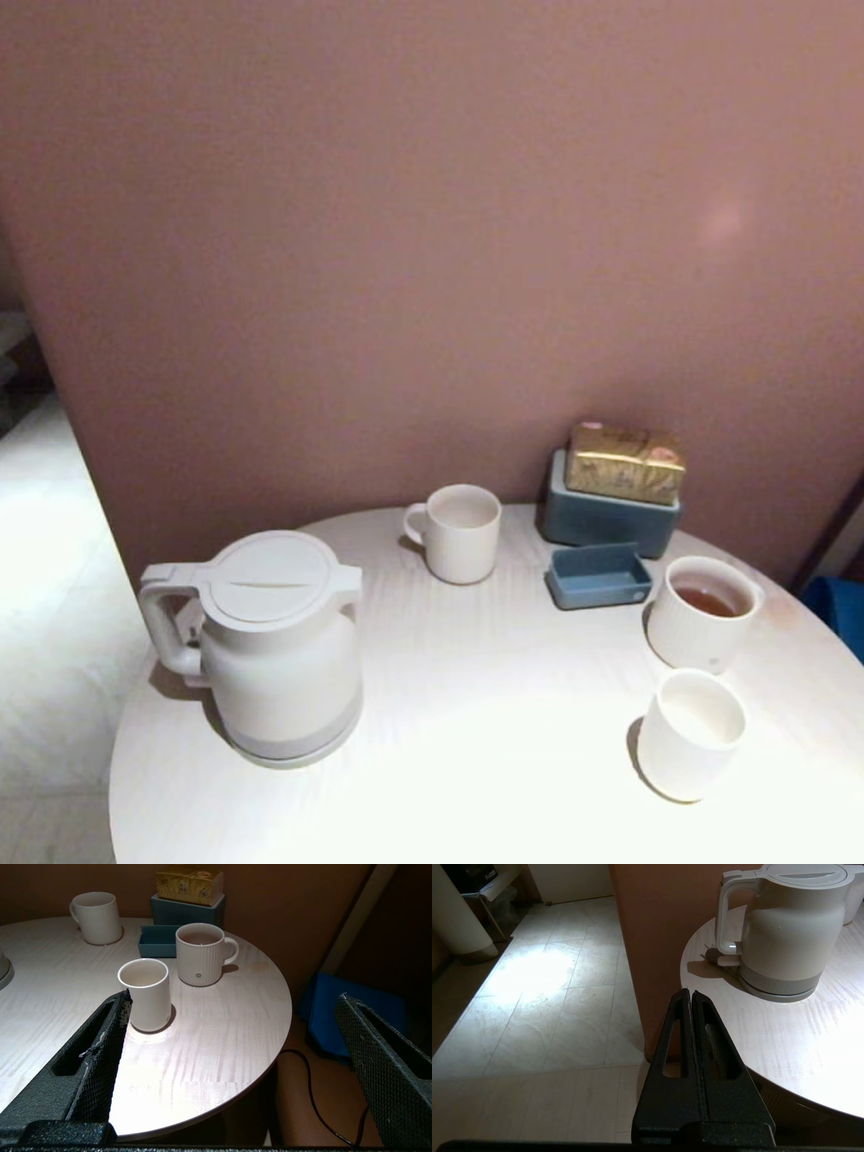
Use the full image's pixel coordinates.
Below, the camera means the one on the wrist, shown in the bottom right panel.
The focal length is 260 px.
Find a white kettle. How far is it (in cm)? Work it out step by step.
Position in the image: (791, 932)
Edge pixels: (718, 912), (837, 937)
Size in pixels = sqrt((837 - 718)^2 + (937 - 912)^2) = 122 px
Real size ≈ 17.2 cm
Depth = focal length * real size / size in pixels = 260 * 17.2 / 122 = 36.7 cm
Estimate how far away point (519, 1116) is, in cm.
111.1
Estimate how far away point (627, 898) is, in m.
0.685
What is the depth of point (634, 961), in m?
0.830
